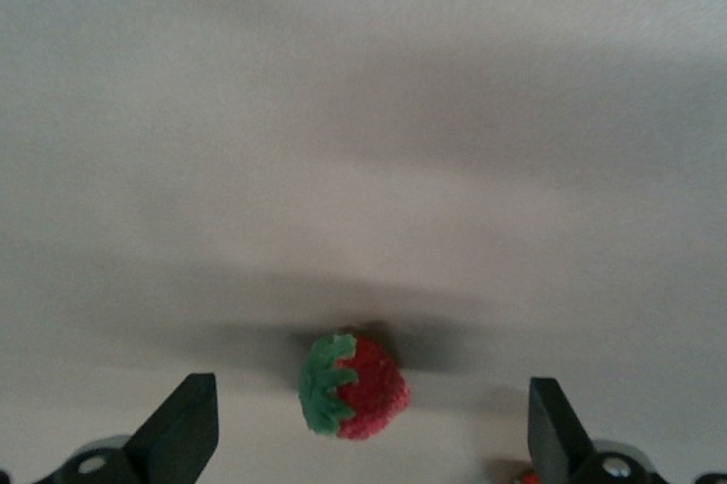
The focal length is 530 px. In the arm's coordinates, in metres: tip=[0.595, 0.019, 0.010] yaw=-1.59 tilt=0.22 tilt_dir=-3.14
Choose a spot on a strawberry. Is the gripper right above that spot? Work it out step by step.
Strawberry: at (353, 388)
Spot straight below the gripper: (378, 388)
Offset right in the picture ≈ -0.007 m
Offset up in the picture ≈ 0.007 m
Picture right, in the arm's axes = (cos(yaw), sin(yaw)) = (cos(-1.59), sin(-1.59)) = (-0.019, -1.000)
Picture up, in the arm's axes = (-sin(yaw), cos(yaw)) = (1.000, -0.019)
Move = offset right * picture right + offset up * picture up = -0.007 * (-0.019, -1.000) + 0.007 * (1.000, -0.019) = (0.007, 0.007) m
Target = tip + move = (0.595, 0.019) + (0.007, 0.007) = (0.602, 0.026) m
Distance to move = sqrt(0.007^2 + 0.007^2) = 0.010 m
Lined up (within 0.02 m)? 0.010 < 0.02, so yes
